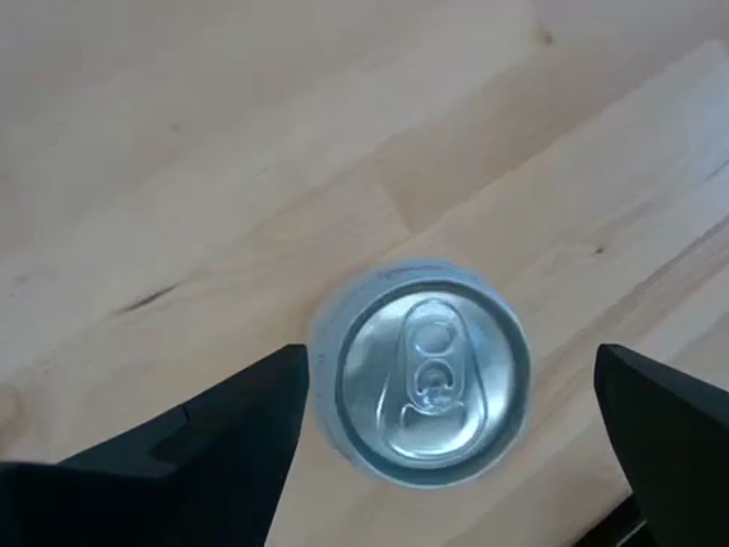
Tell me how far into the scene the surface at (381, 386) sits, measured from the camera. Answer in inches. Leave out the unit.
4.9
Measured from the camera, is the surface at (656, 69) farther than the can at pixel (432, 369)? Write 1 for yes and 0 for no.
1
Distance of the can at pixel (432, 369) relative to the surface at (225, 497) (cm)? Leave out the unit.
6.7
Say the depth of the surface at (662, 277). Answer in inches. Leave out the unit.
10.6
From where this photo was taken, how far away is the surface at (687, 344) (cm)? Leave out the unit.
26.9
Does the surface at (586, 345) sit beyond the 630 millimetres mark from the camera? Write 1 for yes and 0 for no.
0
